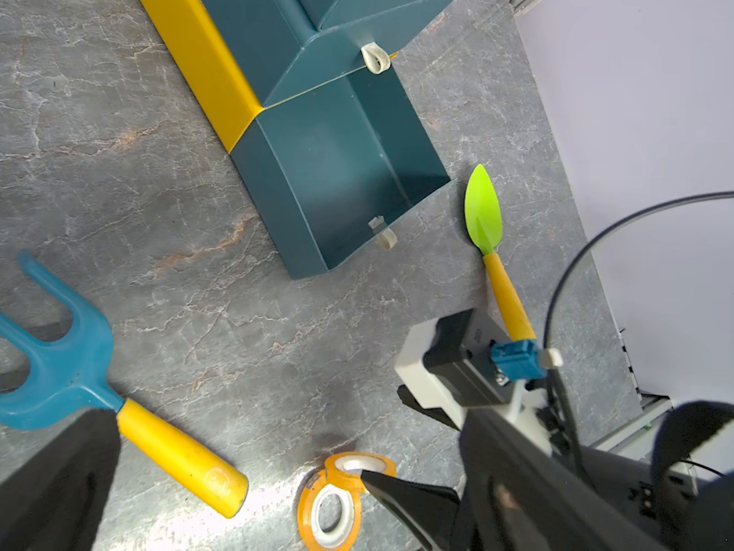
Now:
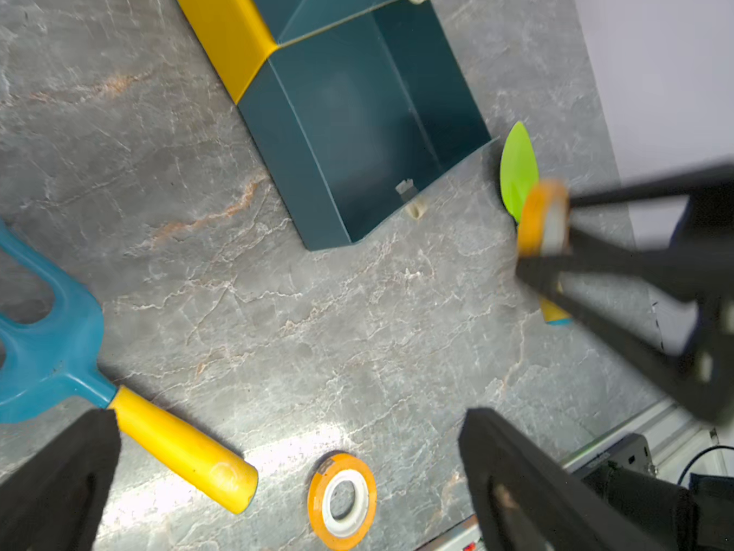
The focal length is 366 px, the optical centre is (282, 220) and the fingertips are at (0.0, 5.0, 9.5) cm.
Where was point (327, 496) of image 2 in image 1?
[315, 509]
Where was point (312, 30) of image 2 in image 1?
[291, 95]
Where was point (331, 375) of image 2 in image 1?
[314, 392]
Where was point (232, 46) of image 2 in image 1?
[226, 107]
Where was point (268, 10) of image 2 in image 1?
[256, 81]
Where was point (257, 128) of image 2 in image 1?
[246, 173]
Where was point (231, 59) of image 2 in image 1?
[224, 117]
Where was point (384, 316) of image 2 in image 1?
[363, 339]
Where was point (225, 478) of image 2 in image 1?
[218, 482]
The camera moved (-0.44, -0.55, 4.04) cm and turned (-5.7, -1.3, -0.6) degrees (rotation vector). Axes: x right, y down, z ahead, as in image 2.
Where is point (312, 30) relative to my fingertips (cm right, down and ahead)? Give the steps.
In image 1: (291, 95)
Lens distortion: small, but non-square pixels can throw off triangulation
Depth by eye ≈ 22.6 cm
Right of the camera ≈ 1.8 cm
Down from the camera ≈ -11.0 cm
From the fingertips = (right, down, depth) - fingertips = (1.8, -11.0, 22.6) - (0.0, 5.0, 9.5) = (1.8, -16.0, 13.1) cm
Between the fingers? no
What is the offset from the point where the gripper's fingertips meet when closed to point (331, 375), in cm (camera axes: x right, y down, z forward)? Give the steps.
In image 1: (314, 392)
Lens distortion: small
With the camera's turn undone = (314, 392) rotated by (5.7, 1.3, 0.6) degrees = (319, 350)
Parallax in y = 350 - 375 = -25 px
Pixels from centre = 350 - 220 = 130 px
Depth = (focal length * move down - pixels from centre * move ahead) / parallax = (366 * (-0.55) - 130 * 4.04) / (-25) = (-201.3 - 525.2) / (-25) = -726.5 / (-25) = 29.1 cm
Right of the camera ≈ 3.9 cm
Down from the camera ≈ 11.5 cm
From the fingertips = (right, down, depth) - fingertips = (3.9, 11.5, 29.1) - (0.0, 5.0, 9.5) = (3.9, 6.5, 19.6) cm
Between the fingers? no
